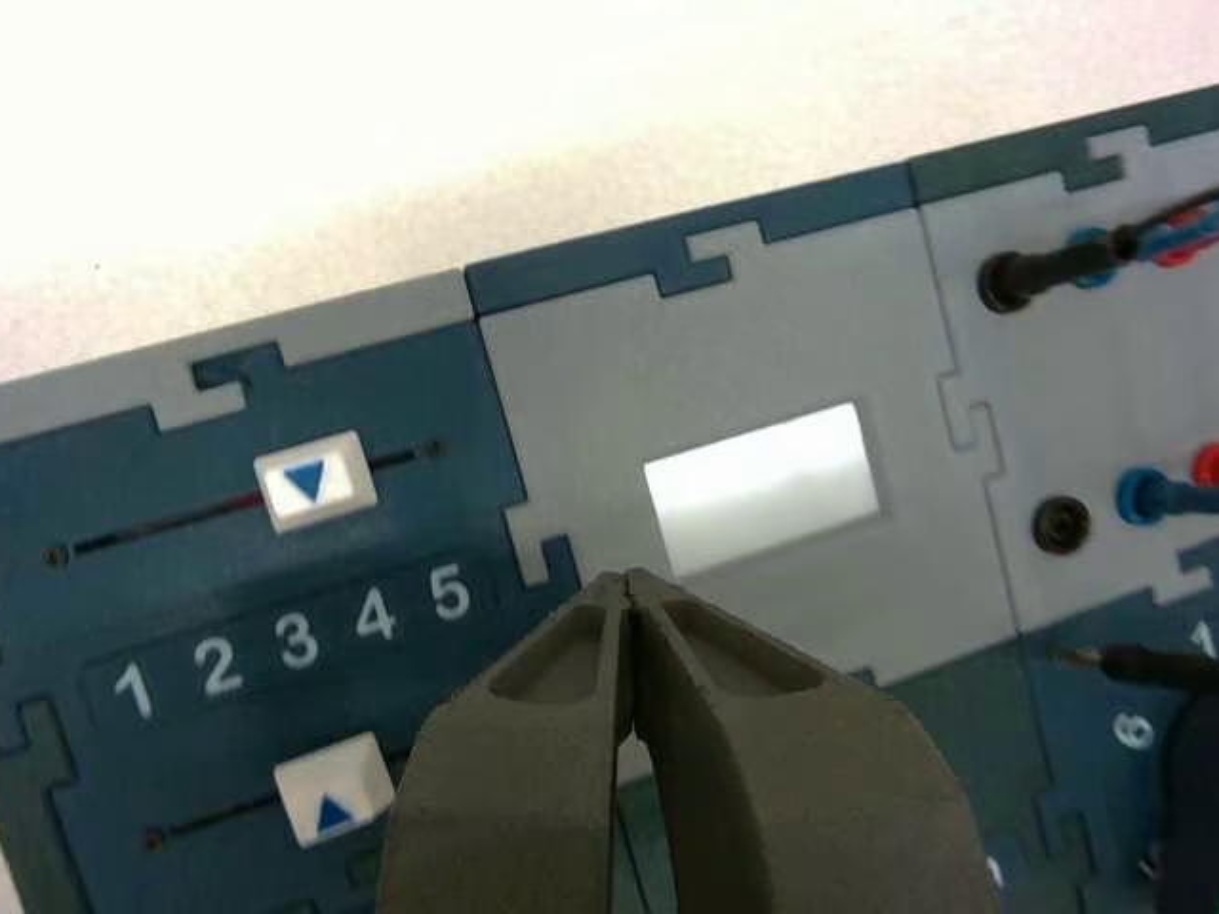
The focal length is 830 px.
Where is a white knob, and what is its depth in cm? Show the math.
Position in the image: (332, 785)
Opposite edges: (285, 810), (388, 770)
Size in pixels = sqrt((388 - 285)^2 + (810 - 770)^2) = 110 px
Real size ≈ 1.9 cm
Depth = focal length * real size / size in pixels = 830 * 1.9 / 110 = 14.3 cm
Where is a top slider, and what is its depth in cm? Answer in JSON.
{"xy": [317, 482], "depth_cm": 14.3}
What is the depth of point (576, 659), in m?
0.100
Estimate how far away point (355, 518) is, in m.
0.158
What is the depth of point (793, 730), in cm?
8.0
